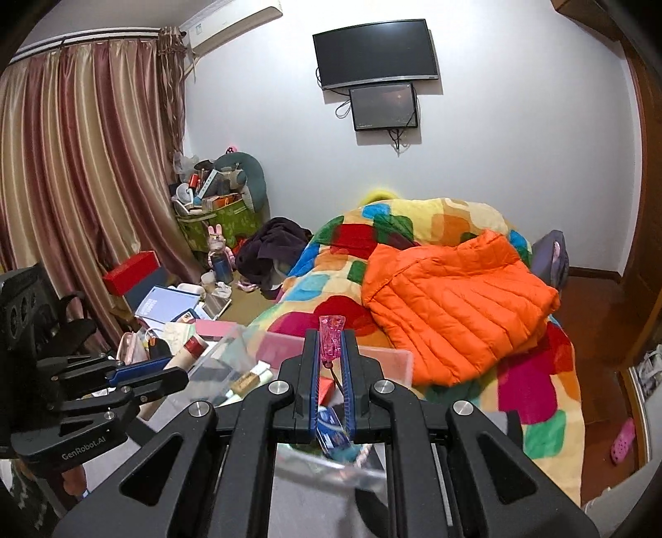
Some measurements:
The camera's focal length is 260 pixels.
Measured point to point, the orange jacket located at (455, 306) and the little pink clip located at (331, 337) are 43.1 cm apart.
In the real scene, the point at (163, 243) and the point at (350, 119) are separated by 156.2 cm, point to point.
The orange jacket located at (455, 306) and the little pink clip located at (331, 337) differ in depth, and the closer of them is the little pink clip.
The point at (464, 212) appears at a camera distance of 74.6 cm.
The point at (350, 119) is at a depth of 142.2 cm.
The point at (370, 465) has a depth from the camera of 19.9 cm.
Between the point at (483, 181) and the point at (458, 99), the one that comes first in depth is the point at (458, 99).
